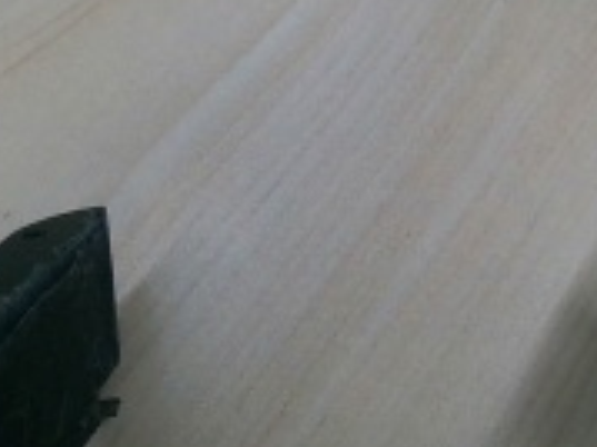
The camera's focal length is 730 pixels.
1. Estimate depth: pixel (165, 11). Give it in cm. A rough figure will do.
It's 13 centimeters away.
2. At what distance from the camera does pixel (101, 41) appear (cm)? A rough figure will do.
That's 13 centimeters.
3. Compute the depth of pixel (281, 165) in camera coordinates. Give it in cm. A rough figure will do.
Approximately 12 centimeters.
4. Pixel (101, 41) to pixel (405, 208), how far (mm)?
About 61 millimeters.
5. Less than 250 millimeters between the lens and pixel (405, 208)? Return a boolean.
true
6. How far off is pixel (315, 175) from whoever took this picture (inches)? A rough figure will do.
Looks like 5 inches.
